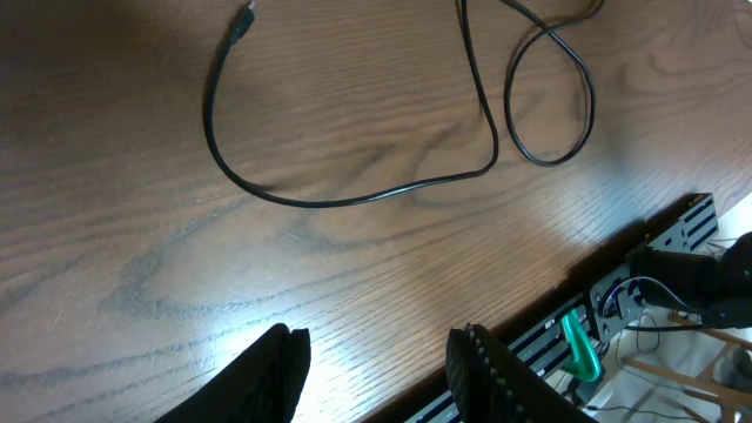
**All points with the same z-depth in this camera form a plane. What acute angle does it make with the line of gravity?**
63 degrees

